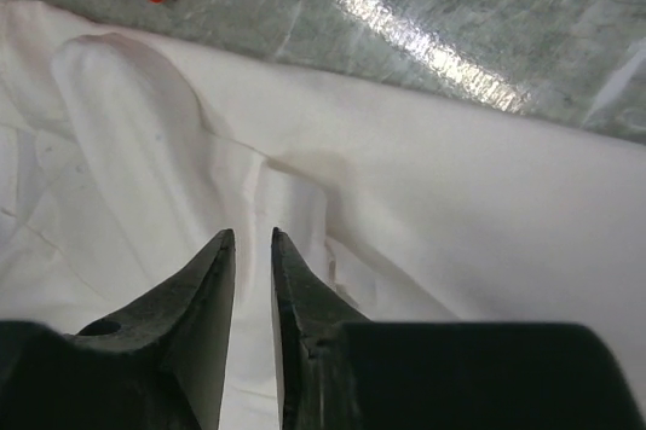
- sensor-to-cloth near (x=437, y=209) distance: 18.8 centimeters
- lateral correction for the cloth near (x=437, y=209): right
